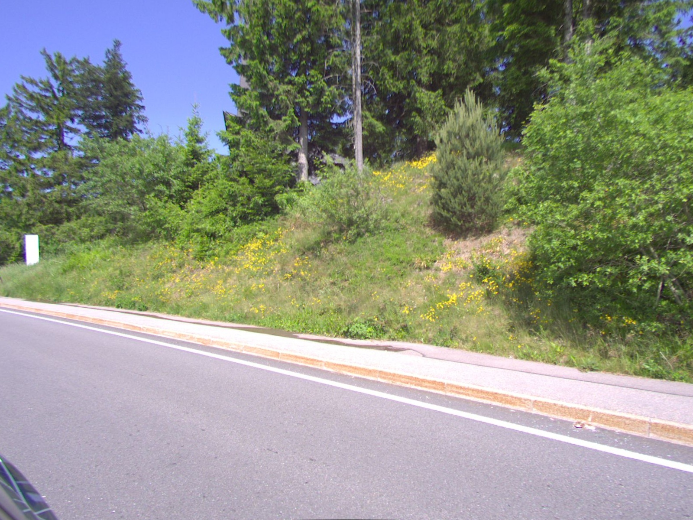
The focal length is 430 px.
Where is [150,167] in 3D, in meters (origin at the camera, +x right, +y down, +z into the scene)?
(-9.55, -4.41, 21.17)

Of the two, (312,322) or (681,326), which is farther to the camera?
(312,322)

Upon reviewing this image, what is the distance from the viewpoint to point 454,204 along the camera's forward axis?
37.9 ft

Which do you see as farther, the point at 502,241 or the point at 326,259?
the point at 326,259

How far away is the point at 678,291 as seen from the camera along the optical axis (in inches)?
274

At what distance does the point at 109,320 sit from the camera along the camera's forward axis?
38.5 ft

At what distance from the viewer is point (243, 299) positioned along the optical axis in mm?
13058

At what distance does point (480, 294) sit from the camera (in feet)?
31.0

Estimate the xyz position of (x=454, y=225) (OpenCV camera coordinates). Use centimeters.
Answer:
(311, -97, 1232)

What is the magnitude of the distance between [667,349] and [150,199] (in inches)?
794

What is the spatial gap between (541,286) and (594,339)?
1.17 m

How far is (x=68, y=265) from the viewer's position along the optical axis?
76.2ft

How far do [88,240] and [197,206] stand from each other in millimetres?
10997

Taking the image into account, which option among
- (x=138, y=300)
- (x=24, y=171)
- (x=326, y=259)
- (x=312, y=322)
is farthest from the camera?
(x=24, y=171)

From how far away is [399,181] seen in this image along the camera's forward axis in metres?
16.7

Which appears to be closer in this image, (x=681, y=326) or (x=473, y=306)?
(x=681, y=326)

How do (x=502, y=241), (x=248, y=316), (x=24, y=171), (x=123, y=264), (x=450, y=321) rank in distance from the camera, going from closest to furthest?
(x=450, y=321) < (x=502, y=241) < (x=248, y=316) < (x=123, y=264) < (x=24, y=171)

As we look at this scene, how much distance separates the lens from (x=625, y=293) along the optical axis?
7652mm

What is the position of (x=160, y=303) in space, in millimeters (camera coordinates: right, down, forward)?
(-6347, 1453, 14857)

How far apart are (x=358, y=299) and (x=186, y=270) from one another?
9218 millimetres

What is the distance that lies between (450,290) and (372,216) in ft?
16.0

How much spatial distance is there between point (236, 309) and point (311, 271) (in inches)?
94.9

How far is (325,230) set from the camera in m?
13.7
